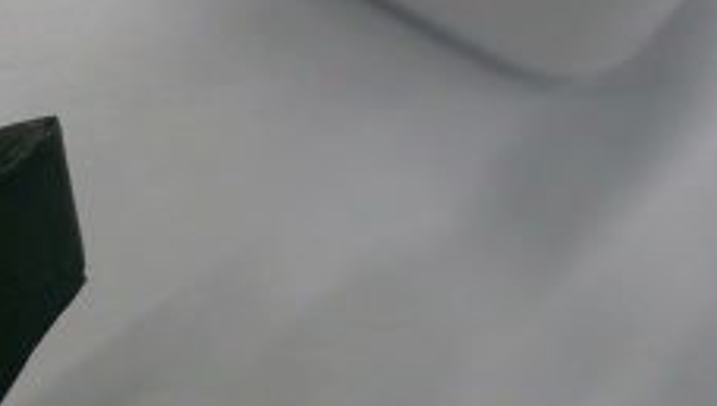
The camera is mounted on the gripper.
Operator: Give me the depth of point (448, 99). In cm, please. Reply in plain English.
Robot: Point (448, 99) appears at a camera distance of 14.6 cm.
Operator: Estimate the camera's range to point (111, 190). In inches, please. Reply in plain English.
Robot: Measured from the camera, point (111, 190) is 5.1 in away.
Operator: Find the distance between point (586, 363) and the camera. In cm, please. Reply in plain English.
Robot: The distance between the lens and point (586, 363) is 12.4 cm.
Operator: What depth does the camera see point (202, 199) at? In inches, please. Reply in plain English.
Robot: The camera sees point (202, 199) at a depth of 5.2 in.
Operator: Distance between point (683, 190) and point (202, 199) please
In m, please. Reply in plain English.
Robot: The distance from point (683, 190) to point (202, 199) is 0.098 m.
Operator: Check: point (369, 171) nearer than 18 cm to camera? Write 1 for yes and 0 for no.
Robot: 1
